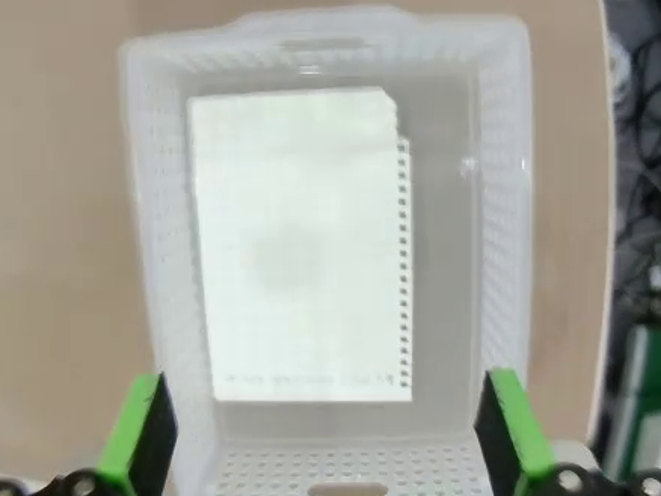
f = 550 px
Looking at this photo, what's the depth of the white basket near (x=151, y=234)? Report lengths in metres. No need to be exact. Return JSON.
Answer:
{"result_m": 0.29}
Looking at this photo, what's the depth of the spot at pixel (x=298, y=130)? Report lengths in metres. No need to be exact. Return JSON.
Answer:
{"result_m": 0.34}
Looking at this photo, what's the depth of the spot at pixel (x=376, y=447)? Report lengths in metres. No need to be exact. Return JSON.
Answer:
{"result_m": 0.39}
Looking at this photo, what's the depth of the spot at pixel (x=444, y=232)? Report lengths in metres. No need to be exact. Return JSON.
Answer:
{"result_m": 0.35}
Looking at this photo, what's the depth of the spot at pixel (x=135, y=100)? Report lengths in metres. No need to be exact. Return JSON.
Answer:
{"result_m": 0.27}
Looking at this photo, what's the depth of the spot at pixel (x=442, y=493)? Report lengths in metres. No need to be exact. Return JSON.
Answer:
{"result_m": 0.33}
